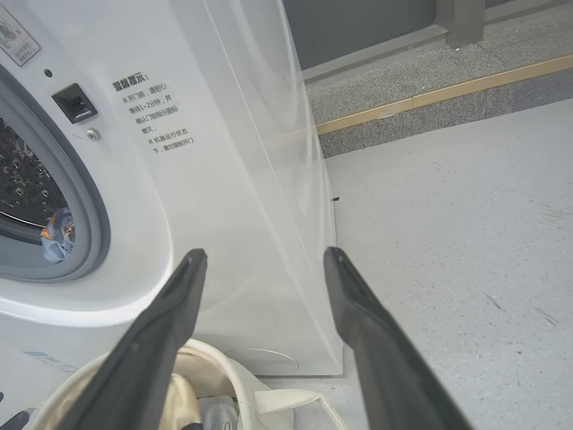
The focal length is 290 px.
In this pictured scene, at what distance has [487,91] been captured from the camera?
803 mm

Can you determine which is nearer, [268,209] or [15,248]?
[268,209]

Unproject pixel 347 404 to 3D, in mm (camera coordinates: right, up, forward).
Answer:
(93, -289, 455)

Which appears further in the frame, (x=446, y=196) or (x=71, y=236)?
(x=446, y=196)

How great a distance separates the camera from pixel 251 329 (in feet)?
1.201

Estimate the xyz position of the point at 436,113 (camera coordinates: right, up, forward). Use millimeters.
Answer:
(420, 284, 857)

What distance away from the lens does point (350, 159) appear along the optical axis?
0.916m

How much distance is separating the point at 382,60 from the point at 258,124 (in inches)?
39.34

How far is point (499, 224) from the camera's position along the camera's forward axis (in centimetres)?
61.0

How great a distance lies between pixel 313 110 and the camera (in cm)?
96.1

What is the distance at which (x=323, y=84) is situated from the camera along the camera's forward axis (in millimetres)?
1066

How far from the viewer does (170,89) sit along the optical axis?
0.547 ft

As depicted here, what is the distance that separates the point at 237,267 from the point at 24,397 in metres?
0.785

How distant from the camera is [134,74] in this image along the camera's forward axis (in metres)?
0.161

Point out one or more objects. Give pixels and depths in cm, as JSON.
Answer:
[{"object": "raised kerb", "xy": [422, 83], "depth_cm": 86.3}]

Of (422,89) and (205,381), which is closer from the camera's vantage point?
(205,381)

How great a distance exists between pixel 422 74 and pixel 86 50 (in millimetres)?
960

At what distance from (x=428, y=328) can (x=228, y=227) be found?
1.395 ft
